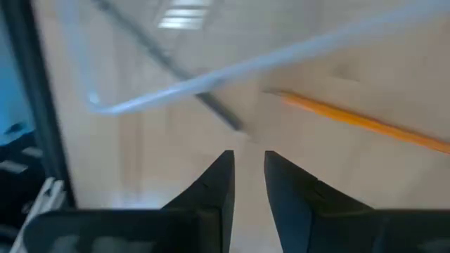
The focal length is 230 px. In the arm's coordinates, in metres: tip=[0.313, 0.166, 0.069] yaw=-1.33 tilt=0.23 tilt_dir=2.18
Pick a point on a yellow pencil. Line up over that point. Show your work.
Yellow pencil: at (296, 99)
Where the gripper would land: (259, 110)
Error right in the image ≈ 0.025 m
Error up in the image ≈ 0.011 m
Image right, in the arm's axes = (cos(yaw), sin(yaw)) = (cos(-1.33), sin(-1.33)) = (0.238, -0.971)
Image up, in the arm's axes = (-sin(yaw), cos(yaw)) = (0.971, 0.238)
Move = error right × image right + error up × image up = 0.025 × (0.238, -0.971) + 0.011 × (0.971, 0.238) = (0.017, -0.022) m
Goal = tip + move = (0.313, 0.166) + (0.017, -0.022) = (0.330, 0.144) m
Distance to move = √(0.017² + (-0.022)²) = 0.028 m
Lined up before the move (within 0.02 m)? 0.028 ≥ 0.02, so no
